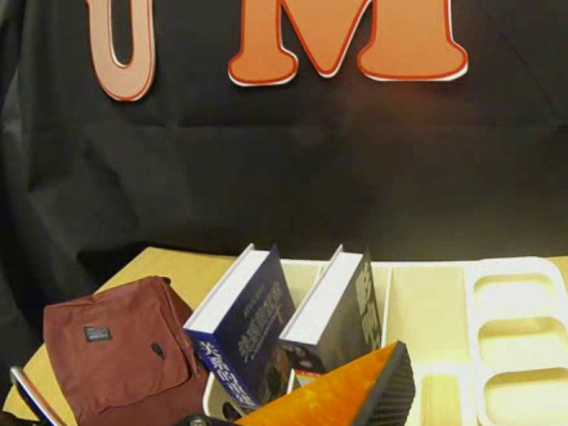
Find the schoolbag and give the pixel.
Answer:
(116, 354)

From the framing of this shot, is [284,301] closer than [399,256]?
Yes

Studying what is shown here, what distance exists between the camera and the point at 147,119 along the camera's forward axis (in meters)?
0.777

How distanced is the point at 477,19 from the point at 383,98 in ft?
0.623

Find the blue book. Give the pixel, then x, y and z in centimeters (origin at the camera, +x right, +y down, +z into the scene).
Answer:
(245, 322), at (-4.5, 11.2, 37.7)

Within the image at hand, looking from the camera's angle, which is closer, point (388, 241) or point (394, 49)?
point (394, 49)

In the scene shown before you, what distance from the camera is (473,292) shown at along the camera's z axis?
38.9cm

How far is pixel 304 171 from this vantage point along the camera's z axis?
706 mm

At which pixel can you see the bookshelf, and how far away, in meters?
[522, 380], 0.286 meters

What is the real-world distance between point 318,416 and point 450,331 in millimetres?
400

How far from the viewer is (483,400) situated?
0.278 meters

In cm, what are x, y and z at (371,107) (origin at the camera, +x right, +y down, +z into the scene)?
(12.7, -17.9, 59.3)

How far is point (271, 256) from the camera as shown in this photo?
43.1 centimetres

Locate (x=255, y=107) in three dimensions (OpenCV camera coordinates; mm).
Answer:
(-56, -187, 667)

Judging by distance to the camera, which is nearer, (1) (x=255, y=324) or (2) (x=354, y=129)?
(1) (x=255, y=324)

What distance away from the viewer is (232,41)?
0.620 metres

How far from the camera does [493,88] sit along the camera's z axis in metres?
0.507

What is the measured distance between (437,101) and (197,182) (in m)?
0.490

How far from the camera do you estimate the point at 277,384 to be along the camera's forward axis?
16.57 inches

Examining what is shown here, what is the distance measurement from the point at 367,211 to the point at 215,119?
325 mm
